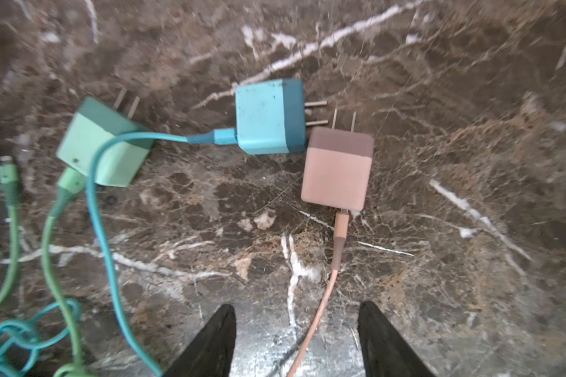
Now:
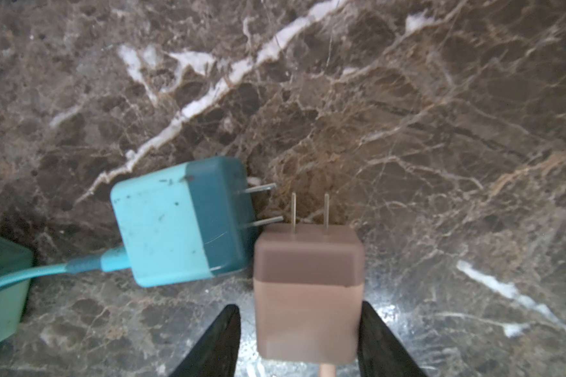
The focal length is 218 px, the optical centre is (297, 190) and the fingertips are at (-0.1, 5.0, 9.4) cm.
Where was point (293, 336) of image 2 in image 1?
[328, 182]
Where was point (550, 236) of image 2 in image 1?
[488, 171]
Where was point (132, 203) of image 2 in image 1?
[248, 94]
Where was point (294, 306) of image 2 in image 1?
[331, 163]
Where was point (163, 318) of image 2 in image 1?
[230, 193]
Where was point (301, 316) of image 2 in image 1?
[334, 169]
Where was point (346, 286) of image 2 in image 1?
[363, 153]
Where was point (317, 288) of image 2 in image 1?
[346, 153]
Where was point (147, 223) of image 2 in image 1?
[254, 106]
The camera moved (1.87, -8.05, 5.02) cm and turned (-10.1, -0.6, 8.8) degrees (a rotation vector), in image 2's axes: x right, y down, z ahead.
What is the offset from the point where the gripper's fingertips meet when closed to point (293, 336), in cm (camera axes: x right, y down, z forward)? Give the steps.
In image 1: (328, 182)
Lens distortion: small
Without the rotation = (328, 182) rotated by (10.1, 0.6, -8.8) degrees = (326, 138)
Shift in y = 138 - 336 = -198 px
Pixels from centre = 138 - 190 = -52 px
Depth = (focal length * move down - pixels from centre * move ahead) / shift = (218 * (-8.05) - (-52) * 5.02) / (-198) = (-1754.9 - (-261.04)) / (-198) = -1493.86 / (-198) = 7.5 cm
Right of the camera: about -0.1 cm
Down from the camera: about 4.7 cm
Offset = (right, down, depth) - fingertips = (-0.1, 4.7, 7.5) - (-0.1, 5.0, 9.4) = (0.0, -0.3, -1.9) cm
Between the fingers? maybe
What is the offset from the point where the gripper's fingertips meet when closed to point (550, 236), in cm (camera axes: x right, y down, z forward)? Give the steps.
In image 1: (488, 171)
Lens distortion: small
Without the rotation = (488, 171) rotated by (10.1, 0.6, -8.8) degrees = (492, 100)
Shift in y = 100 - 236 = -136 px
Pixels from centre = 100 - 190 = -90 px
Depth = (focal length * move down - pixels from centre * move ahead) / shift = (218 * (-8.05) - (-90) * 5.02) / (-136) = (-1754.9 - (-451.8)) / (-136) = -1303.1 / (-136) = 9.6 cm
Right of the camera = (x - centre x) * depth / focal length = (550 - 297) * 9.6 / 218 = 11.1 cm
Down from the camera = (y - centre y) * depth / focal length = (236 - 190) * 9.6 / 218 = 2.0 cm
Offset = (right, down, depth) - fingertips = (11.1, 2.0, 9.6) - (-0.1, 5.0, 9.4) = (11.2, -3.0, 0.2) cm
Between the fingers? no
